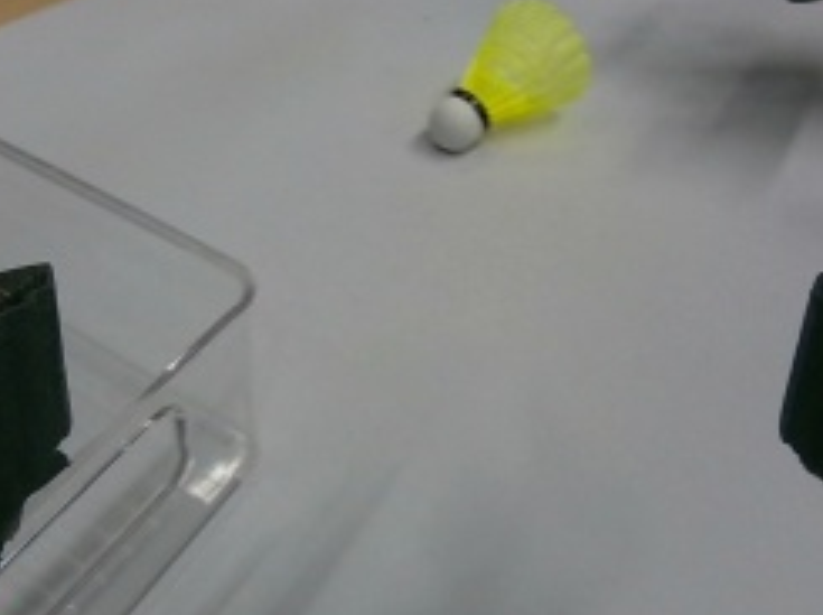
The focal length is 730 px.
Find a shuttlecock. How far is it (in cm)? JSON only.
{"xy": [532, 62], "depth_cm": 36.0}
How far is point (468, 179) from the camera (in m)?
0.356
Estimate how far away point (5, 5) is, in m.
0.472
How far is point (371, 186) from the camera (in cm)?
34.7
